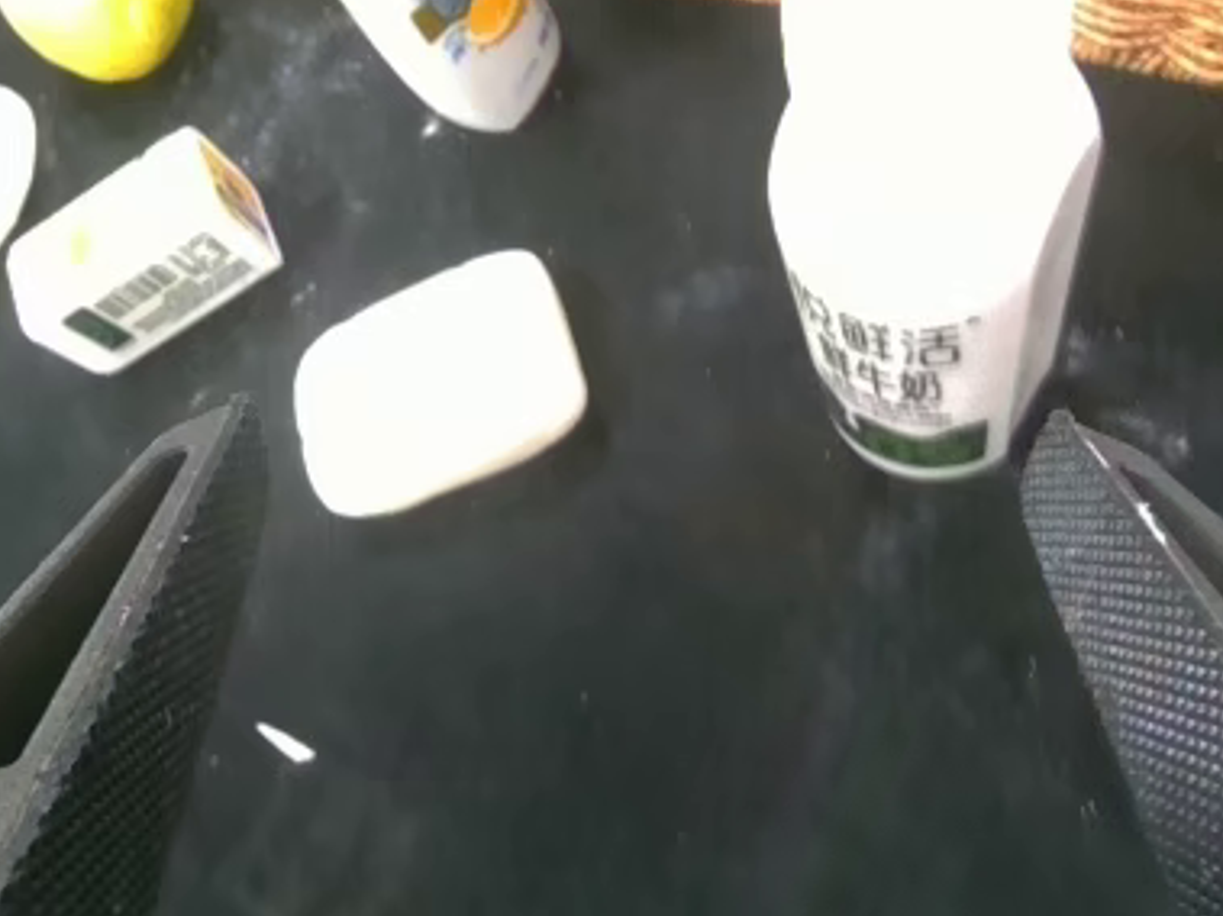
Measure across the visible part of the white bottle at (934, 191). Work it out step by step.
Real size ≈ 5.4 cm
Endpoints: (772, 191), (1089, 191)
Apparent size = 1089 - 772 = 317 px
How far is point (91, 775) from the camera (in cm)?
8.3
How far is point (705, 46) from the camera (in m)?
0.333
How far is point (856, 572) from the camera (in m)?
0.268
